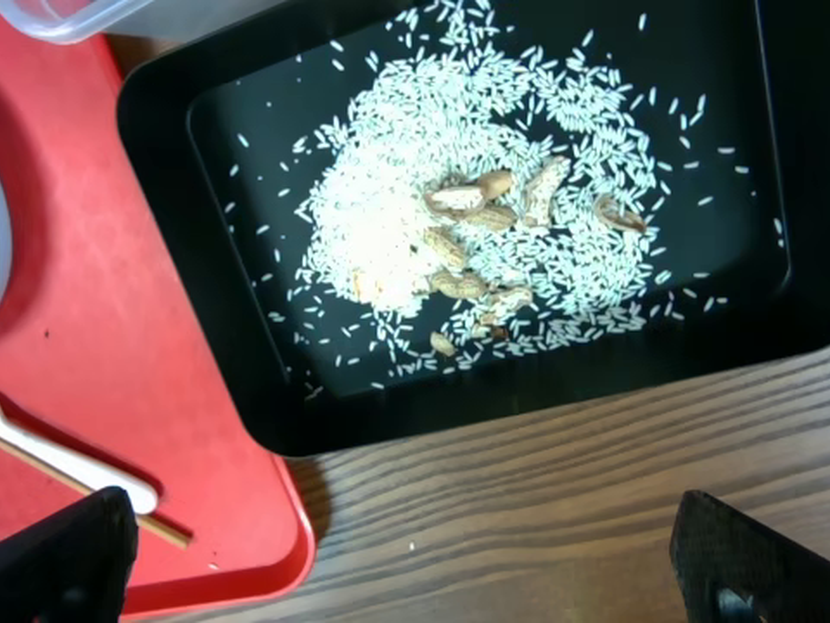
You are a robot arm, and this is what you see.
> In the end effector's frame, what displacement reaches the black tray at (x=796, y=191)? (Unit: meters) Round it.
right by 0.16 metres, then up by 0.02 metres, then forward by 0.16 metres
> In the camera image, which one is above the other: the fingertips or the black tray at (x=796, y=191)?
the black tray at (x=796, y=191)
